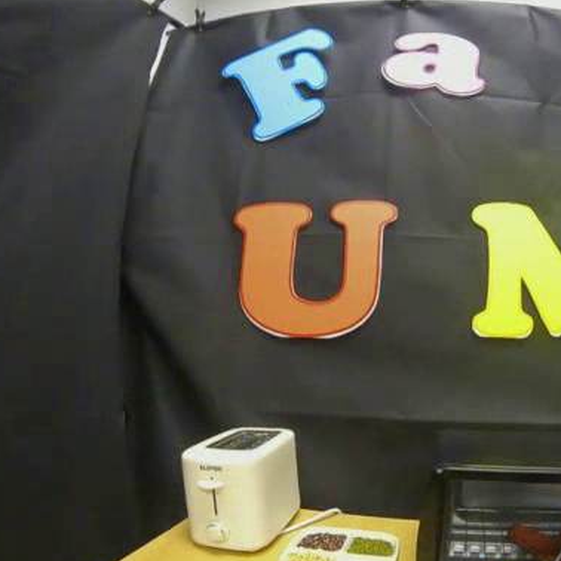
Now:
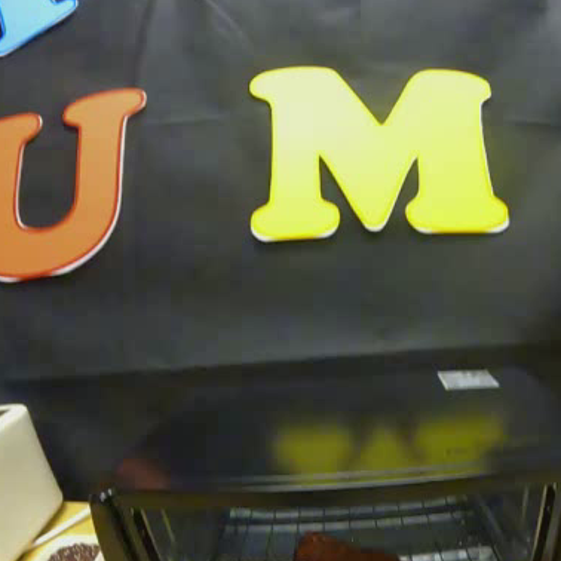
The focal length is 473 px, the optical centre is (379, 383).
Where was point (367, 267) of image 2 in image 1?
[548, 361]
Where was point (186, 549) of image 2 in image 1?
[450, 523]
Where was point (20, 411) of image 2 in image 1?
[289, 433]
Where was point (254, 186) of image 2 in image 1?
[475, 295]
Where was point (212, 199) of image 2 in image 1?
[442, 299]
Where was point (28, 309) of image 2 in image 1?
[292, 359]
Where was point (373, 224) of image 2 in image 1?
[555, 332]
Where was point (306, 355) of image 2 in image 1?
[503, 419]
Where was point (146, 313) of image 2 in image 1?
[391, 377]
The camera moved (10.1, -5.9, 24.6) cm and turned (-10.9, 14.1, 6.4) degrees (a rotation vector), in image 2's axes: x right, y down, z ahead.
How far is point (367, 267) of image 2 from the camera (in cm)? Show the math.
In image 1: (548, 361)
Lens distortion: too large to triangulate
Depth by eye ≈ 56.8 cm
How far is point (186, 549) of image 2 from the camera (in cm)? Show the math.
In image 1: (450, 523)
Lens distortion: too large to triangulate
Depth by eye ≈ 30.1 cm
